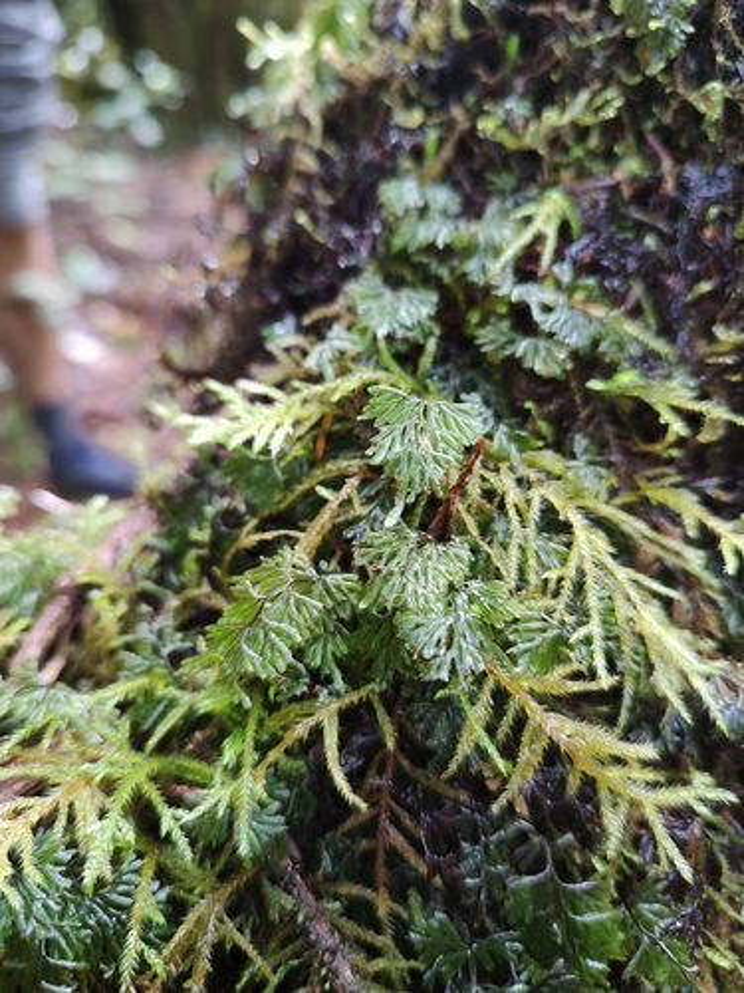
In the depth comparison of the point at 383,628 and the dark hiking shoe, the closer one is the point at 383,628.
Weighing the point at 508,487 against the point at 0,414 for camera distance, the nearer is the point at 508,487.
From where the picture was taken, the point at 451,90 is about 83.1 centimetres away.
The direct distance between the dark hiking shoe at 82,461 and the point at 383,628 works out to 123.0 centimetres.
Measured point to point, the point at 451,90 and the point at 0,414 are 140.3 centimetres apart.
